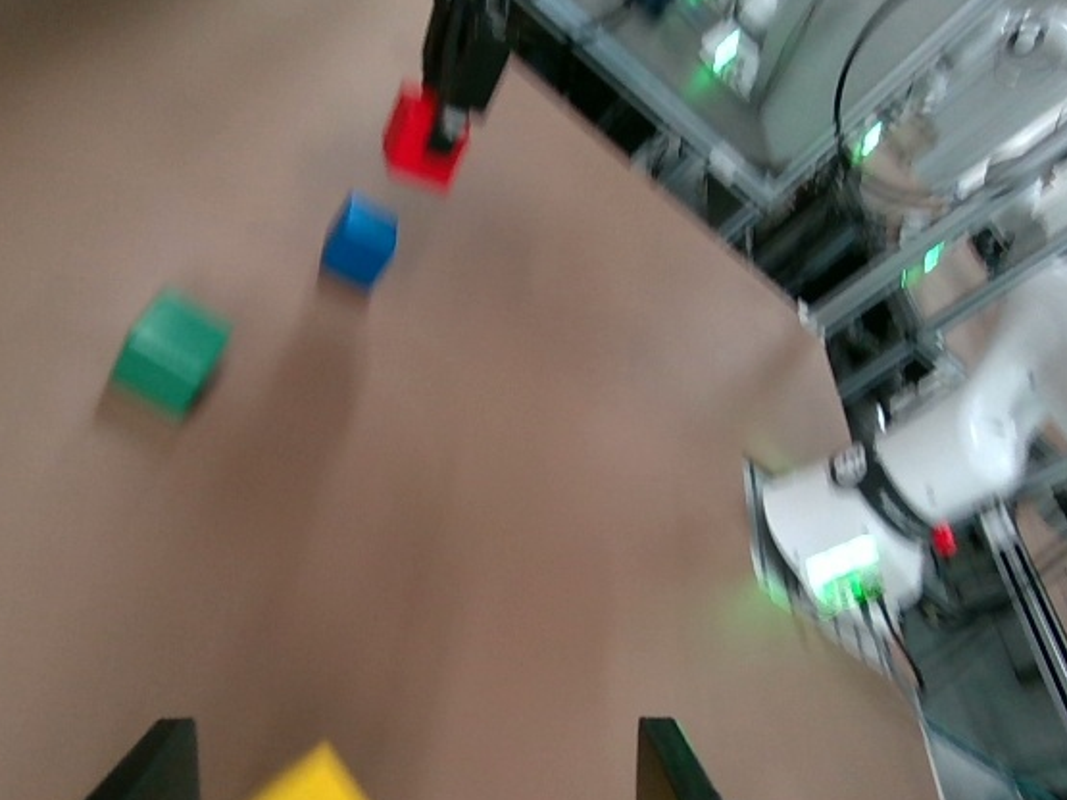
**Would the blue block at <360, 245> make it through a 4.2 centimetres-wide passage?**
nope

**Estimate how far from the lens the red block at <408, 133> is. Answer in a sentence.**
Measured from the camera, the red block at <408, 133> is 54.8 centimetres away.

